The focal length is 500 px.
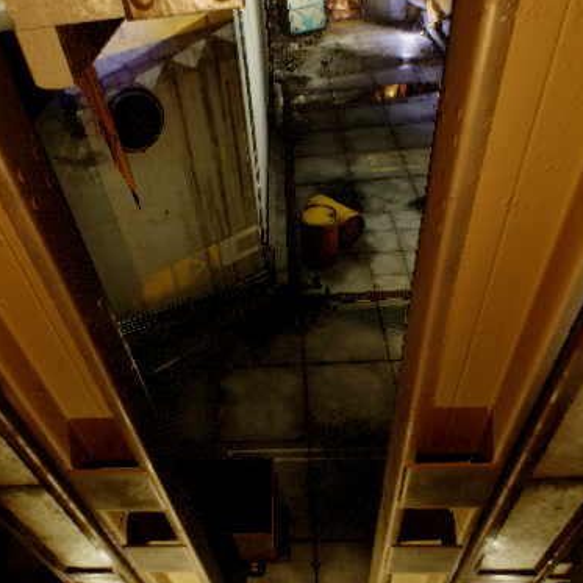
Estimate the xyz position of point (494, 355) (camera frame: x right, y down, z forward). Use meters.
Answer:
(0.86, 0.27, 2.24)

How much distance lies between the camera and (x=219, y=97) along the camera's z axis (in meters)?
6.95

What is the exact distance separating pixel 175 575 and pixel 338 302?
662 centimetres

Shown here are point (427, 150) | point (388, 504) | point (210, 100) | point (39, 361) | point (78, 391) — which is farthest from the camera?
point (427, 150)

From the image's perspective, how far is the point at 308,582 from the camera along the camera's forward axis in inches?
257

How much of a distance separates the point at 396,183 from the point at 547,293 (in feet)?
38.6

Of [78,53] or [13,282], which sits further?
[78,53]

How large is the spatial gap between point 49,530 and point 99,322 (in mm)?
2225

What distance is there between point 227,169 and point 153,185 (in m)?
1.24

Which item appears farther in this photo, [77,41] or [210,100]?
[210,100]

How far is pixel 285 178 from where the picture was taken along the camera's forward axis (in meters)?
13.6

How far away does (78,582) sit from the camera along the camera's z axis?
156 inches

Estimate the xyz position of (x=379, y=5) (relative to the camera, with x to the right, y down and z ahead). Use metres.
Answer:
(3.81, -12.81, 22.62)

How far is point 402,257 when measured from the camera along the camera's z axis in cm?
1105

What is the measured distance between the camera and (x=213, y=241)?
328 inches

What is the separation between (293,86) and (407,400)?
17.9m

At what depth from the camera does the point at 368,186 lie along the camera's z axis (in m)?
13.1

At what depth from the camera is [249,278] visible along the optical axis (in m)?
9.29

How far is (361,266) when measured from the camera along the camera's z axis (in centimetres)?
1090

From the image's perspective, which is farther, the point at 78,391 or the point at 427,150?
the point at 427,150

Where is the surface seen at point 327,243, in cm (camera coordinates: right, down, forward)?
(69, -101, 1037)

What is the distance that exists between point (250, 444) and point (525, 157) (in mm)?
7109

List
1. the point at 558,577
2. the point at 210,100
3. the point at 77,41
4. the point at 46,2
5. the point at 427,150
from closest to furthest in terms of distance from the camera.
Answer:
1. the point at 46,2
2. the point at 77,41
3. the point at 558,577
4. the point at 210,100
5. the point at 427,150
